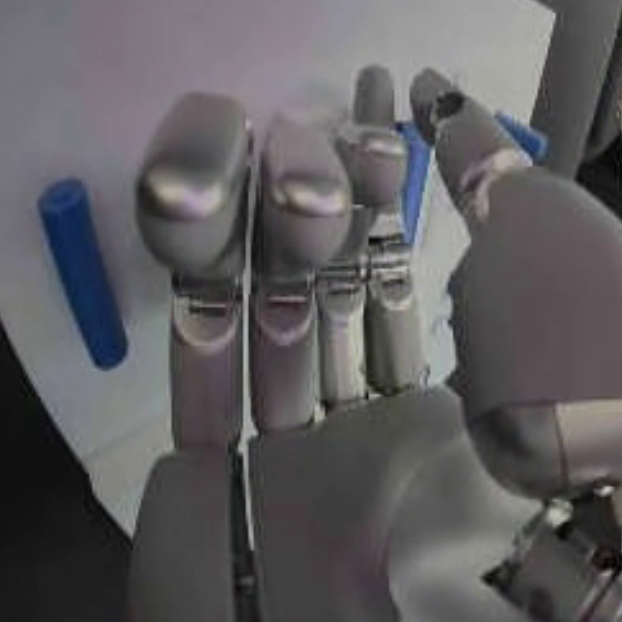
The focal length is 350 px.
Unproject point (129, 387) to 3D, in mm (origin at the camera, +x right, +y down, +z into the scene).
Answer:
(-81, 30, 149)

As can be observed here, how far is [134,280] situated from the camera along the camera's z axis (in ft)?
0.414

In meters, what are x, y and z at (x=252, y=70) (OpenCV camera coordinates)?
(-0.024, -0.064, 0.108)

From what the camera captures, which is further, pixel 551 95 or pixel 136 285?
pixel 551 95

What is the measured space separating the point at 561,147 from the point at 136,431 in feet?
1.792

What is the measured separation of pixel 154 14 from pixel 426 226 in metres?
0.188

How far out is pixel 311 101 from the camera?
0.127 metres

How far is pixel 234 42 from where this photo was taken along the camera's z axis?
3.94 inches

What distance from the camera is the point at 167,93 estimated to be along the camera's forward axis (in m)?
0.099

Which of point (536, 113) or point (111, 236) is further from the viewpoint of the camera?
point (536, 113)

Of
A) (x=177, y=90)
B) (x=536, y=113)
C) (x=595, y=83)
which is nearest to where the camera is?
(x=177, y=90)

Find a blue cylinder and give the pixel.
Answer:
[80,272]

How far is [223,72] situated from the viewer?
10.4cm

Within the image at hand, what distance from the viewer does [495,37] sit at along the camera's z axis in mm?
167

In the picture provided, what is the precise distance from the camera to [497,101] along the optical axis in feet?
0.667

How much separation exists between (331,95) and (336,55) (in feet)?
0.046

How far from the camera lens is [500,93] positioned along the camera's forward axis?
0.201 m

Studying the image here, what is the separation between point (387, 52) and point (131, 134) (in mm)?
110
